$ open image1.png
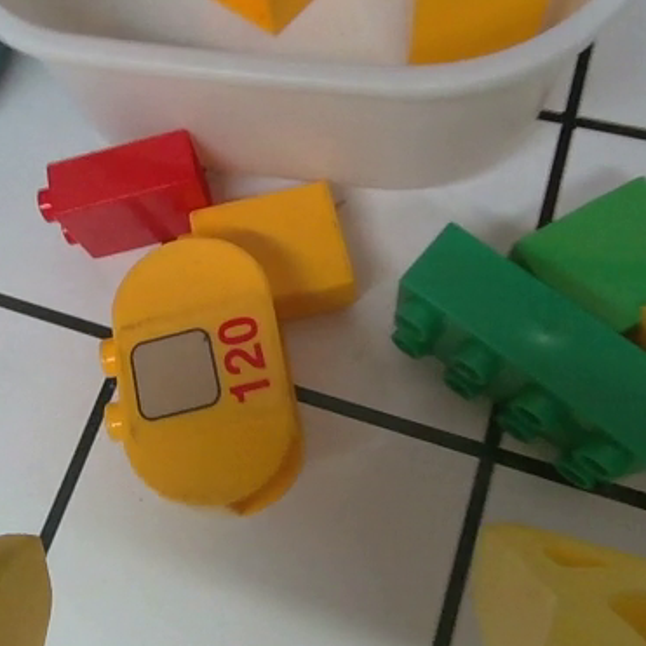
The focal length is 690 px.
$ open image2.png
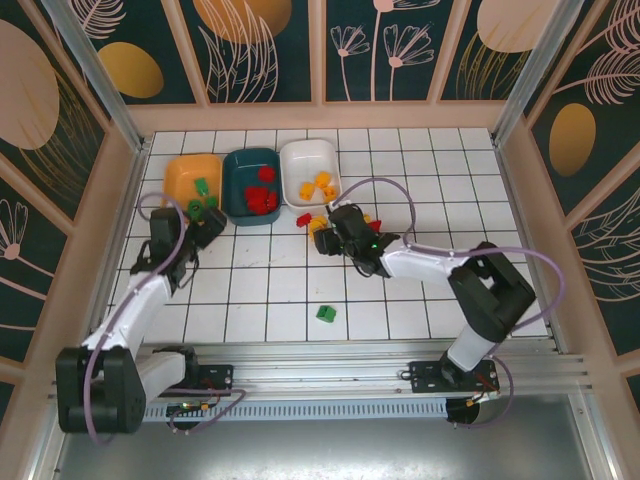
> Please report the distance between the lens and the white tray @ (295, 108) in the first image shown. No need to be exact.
Roughly 152 millimetres
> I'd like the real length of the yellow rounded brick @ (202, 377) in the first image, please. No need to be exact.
Roughly 61 millimetres
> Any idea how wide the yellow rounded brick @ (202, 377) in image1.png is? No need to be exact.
Roughly 40 millimetres
